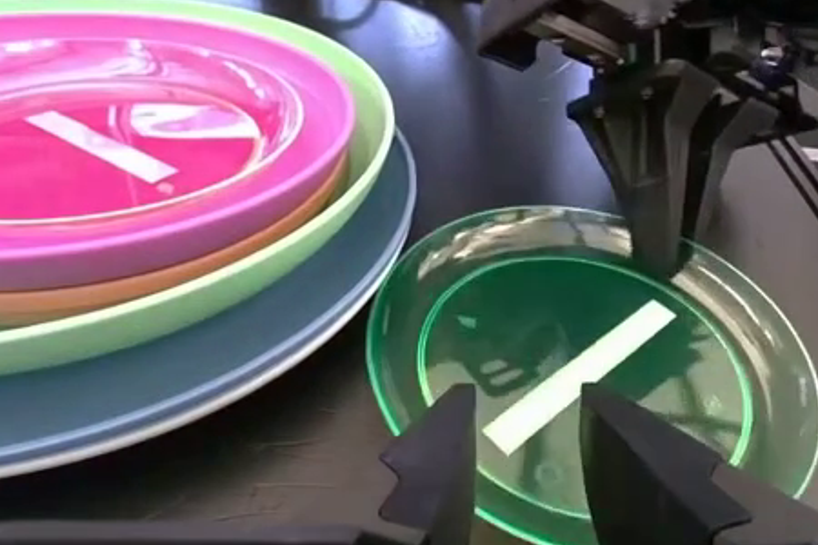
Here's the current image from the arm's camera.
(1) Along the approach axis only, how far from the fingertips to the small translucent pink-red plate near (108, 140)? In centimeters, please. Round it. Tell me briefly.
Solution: I'd say 14 cm.
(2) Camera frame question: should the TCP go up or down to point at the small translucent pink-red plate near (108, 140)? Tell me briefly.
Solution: Up from the camera's view.
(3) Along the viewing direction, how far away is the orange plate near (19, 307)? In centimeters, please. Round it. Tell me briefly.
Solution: It's about 16 cm away.
